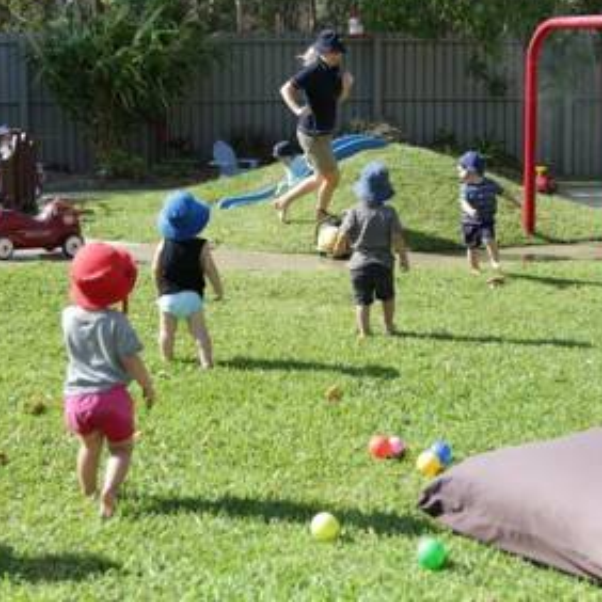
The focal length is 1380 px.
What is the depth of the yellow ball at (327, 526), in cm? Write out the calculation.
Edges: (308, 526), (341, 526)
True size ≈ 12.3 cm
Apparent size = 341 - 308 = 33 px
Distance from the camera = focal length × true size / apparent size = 1380 × 12.3 / 33 = 514.4 cm
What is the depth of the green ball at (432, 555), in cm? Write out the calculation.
Edges: (432, 536), (432, 570)
True size ≈ 12.2 cm
Apparent size = 570 - 536 = 34 px
Distance from the camera = focal length × true size / apparent size = 1380 × 12.2 / 34 = 495.2 cm
